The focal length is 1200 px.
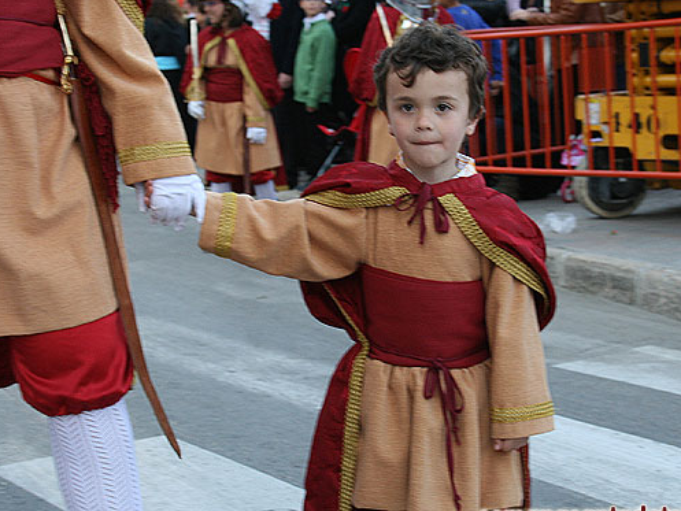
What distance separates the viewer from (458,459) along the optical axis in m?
2.77

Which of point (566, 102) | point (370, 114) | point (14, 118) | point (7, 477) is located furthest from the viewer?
point (566, 102)

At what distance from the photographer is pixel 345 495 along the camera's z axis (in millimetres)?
2859

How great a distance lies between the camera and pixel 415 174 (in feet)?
9.43

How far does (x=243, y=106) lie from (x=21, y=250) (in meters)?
6.80

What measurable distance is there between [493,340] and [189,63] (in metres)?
7.40

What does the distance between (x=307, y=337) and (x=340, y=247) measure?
3.19m

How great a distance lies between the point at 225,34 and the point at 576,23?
267cm

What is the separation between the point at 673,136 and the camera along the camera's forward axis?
306 inches

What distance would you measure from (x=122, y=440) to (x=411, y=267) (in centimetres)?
79

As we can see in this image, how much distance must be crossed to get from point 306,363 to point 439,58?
116 inches

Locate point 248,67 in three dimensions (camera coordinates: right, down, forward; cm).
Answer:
(-70, -144, 920)

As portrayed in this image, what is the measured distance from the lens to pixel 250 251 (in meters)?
2.77

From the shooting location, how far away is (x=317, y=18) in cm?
1056

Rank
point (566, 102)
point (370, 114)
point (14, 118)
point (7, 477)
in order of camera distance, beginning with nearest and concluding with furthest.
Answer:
point (14, 118) < point (7, 477) < point (370, 114) < point (566, 102)

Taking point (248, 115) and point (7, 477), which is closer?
point (7, 477)

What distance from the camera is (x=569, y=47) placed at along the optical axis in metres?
8.18

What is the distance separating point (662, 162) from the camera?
25.8 ft

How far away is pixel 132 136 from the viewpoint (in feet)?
9.20

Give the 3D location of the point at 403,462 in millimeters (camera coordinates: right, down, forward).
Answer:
(147, 483, 2805)

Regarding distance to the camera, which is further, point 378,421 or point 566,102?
point 566,102

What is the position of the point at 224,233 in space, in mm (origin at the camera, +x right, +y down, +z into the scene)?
(-266, -50, 2748)
